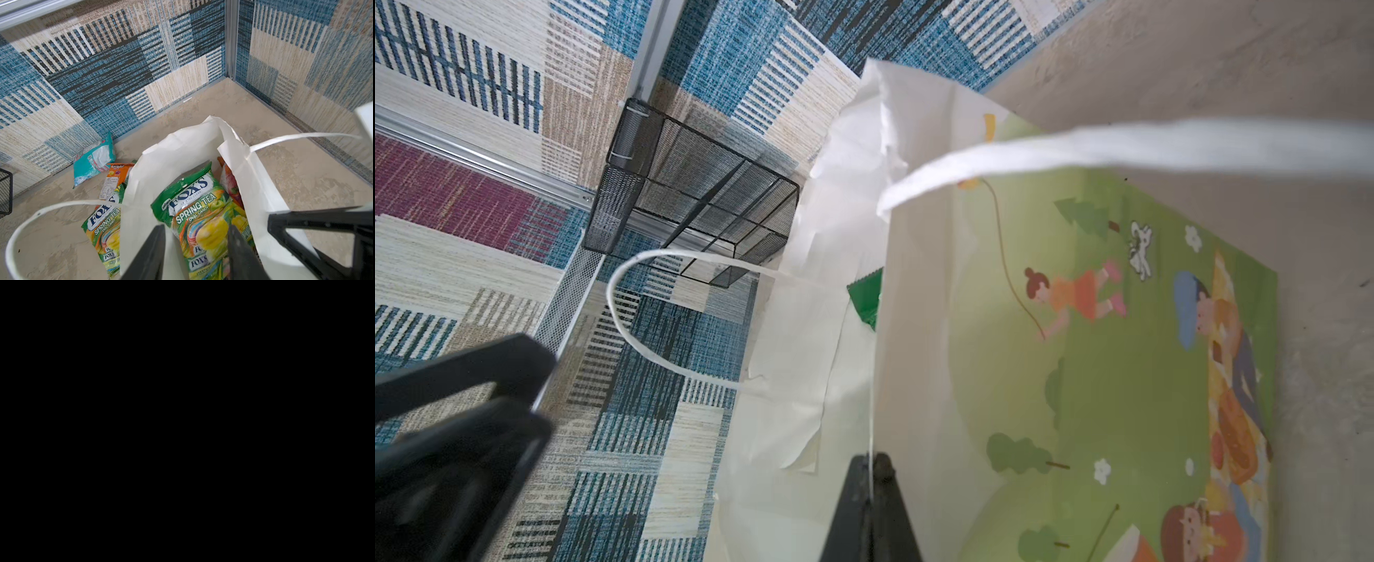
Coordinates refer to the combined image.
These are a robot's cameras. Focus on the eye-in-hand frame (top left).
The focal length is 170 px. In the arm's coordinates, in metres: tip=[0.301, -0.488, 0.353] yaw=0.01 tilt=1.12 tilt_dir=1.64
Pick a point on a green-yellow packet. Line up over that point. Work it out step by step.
Green-yellow packet: at (192, 201)
Where the gripper would land: (212, 258)
Gap right in the image ≈ -0.028 m
Gap up in the image ≈ 0.071 m
Image right, in the arm's axes = (cos(yaw), sin(yaw)) = (cos(0.01), sin(0.01)) = (1.000, 0.010)
Image up, in the arm's axes = (-sin(yaw), cos(yaw)) = (-0.010, 1.000)
Move = gap right × image right + gap up × image up = -0.028 × (1.000, 0.010) + 0.071 × (-0.010, 1.000) = (-0.029, 0.071) m
New position = tip + move = (0.301, -0.488) + (-0.029, 0.071) = (0.272, -0.417) m
Length of the move = √((-0.029)² + 0.071²) = 0.077 m
Lined up to begin with (within 0.02 m)? 0.077 ≥ 0.02, so no
